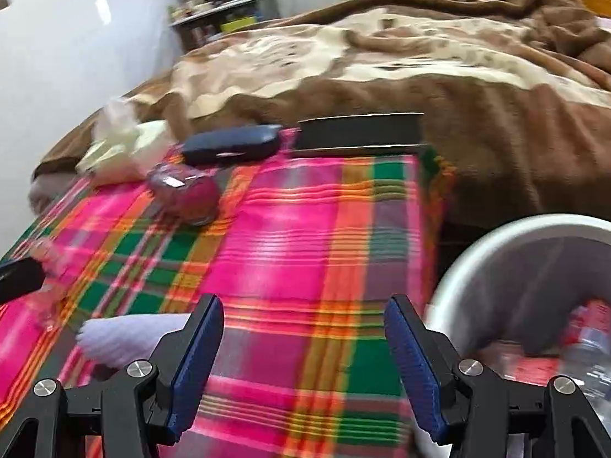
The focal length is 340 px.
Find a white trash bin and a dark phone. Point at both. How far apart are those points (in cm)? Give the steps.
White trash bin: pixel (518, 283), depth ≈ 24.6 cm
Dark phone: pixel (377, 134), depth ≈ 36.4 cm
Offset across the image ≈ 18.0 cm
Depth offset = 36.4 − 24.6 = 11.8 cm
Straight-line distance = √(offset across the image² + depth offset²) = √(18.0² + 11.8²) = 21.5 cm
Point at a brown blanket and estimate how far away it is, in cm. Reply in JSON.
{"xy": [549, 114], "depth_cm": 45.0}
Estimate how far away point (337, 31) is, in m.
1.034
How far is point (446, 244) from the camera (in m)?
0.557
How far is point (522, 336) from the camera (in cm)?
26.7
